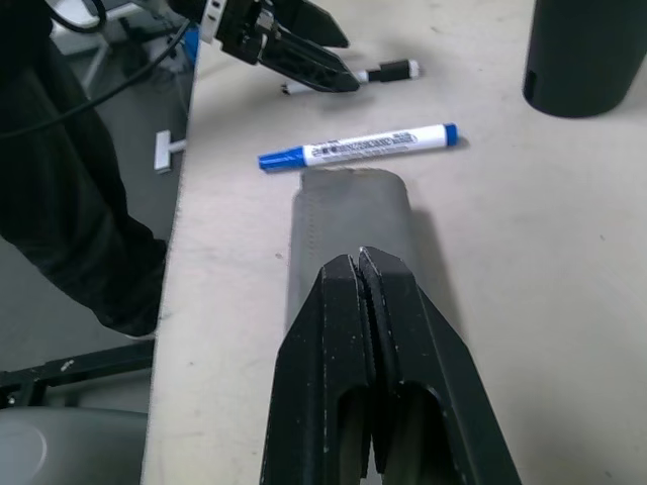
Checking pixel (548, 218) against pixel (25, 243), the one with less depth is pixel (548, 218).
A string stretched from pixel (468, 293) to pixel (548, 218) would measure six centimetres.
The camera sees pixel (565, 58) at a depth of twenty-one centimetres.
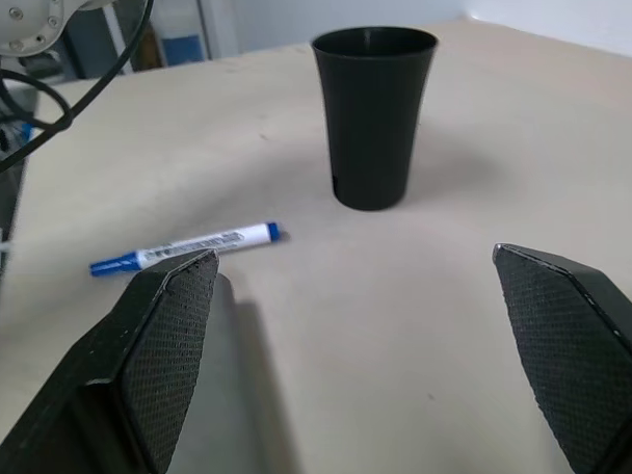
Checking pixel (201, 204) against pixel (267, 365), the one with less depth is pixel (267, 365).
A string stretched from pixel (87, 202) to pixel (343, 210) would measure twenty-two centimetres.
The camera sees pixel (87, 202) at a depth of thirty-four centimetres.
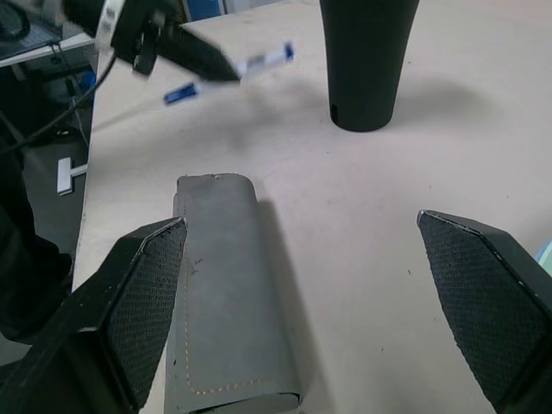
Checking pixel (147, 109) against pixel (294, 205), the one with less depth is pixel (294, 205).
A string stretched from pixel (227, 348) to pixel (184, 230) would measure eight centimetres.
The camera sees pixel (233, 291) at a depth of seventeen centimetres.
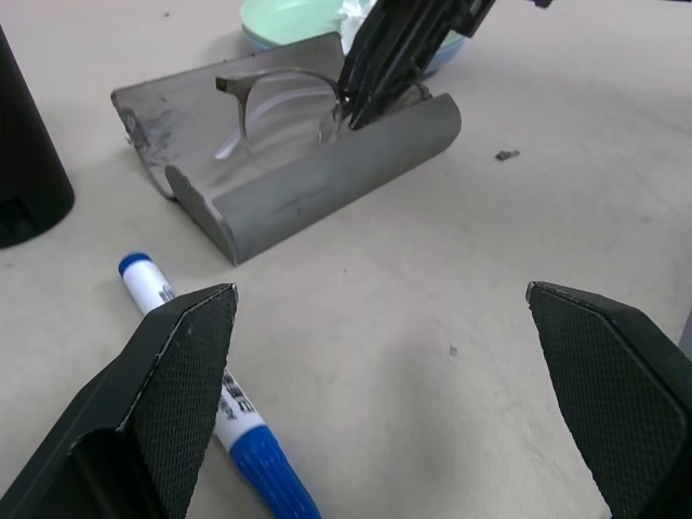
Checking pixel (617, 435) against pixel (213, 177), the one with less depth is pixel (617, 435).
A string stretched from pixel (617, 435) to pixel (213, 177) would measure eighteen centimetres.
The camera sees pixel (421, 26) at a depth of twenty centimetres.
